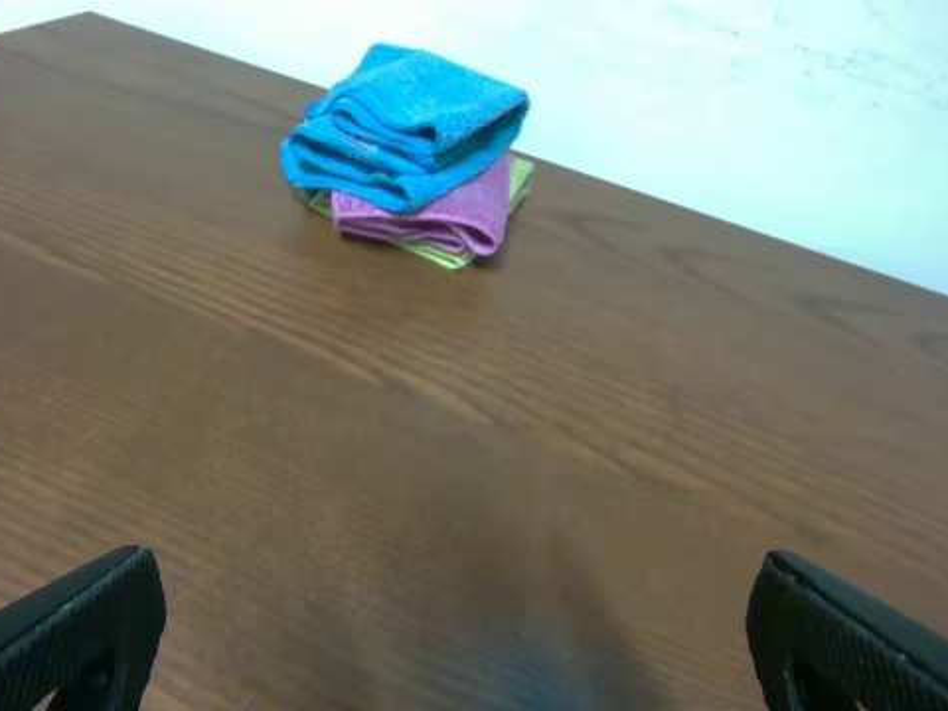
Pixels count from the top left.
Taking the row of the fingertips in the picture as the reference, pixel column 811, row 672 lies below it.
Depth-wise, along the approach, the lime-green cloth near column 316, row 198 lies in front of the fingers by 35.8 cm.
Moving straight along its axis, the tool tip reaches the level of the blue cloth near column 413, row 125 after 33.1 cm.
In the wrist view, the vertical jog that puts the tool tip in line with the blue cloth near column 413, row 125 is 2.8 cm up.
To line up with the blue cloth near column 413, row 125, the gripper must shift left.
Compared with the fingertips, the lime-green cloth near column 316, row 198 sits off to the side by 8.9 cm left.
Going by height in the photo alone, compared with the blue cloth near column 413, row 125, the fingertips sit lower.
